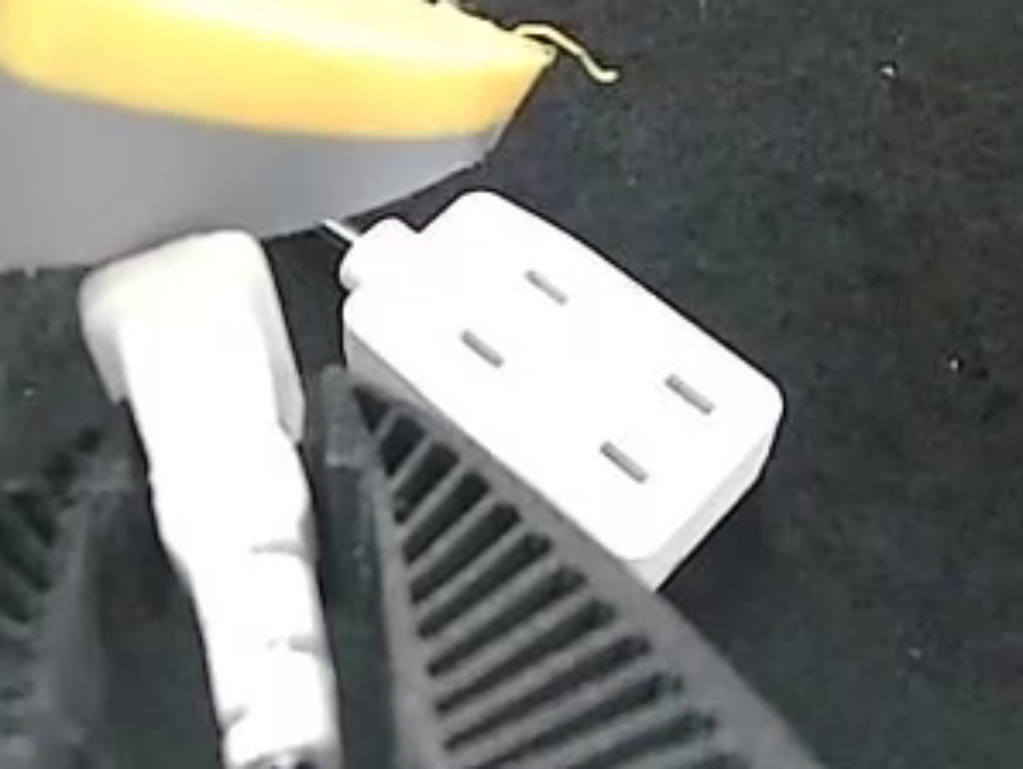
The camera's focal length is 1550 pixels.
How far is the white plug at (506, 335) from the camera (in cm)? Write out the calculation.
Actual size ≈ 5.7 cm
Endpoints: (364, 233), (735, 499)
Size in pixels = sqrt((735 - 364)^2 + (499 - 233)^2) = 457 px
Distance = focal length * actual size / size in pixels = 1550 * 5.7 / 457 = 19.3 cm
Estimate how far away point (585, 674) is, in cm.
9.3
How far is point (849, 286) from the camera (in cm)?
20.9
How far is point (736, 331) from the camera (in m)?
0.206
